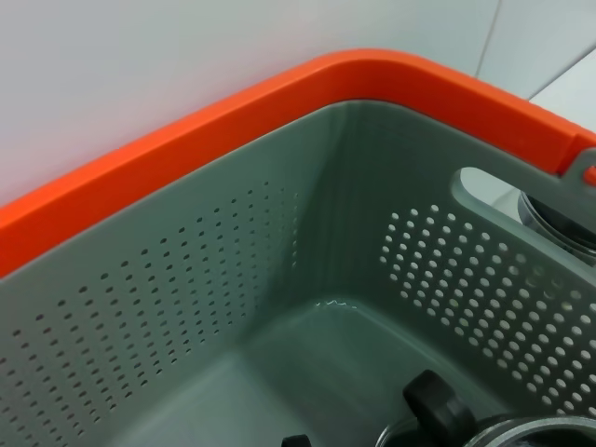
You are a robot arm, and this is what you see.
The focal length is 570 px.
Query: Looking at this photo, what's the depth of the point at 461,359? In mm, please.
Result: 368mm.
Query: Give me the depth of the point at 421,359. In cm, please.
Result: 38.0cm.
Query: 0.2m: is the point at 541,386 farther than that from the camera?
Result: Yes.
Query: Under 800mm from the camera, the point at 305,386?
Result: Yes.
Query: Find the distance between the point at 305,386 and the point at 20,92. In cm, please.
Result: 24.8cm.
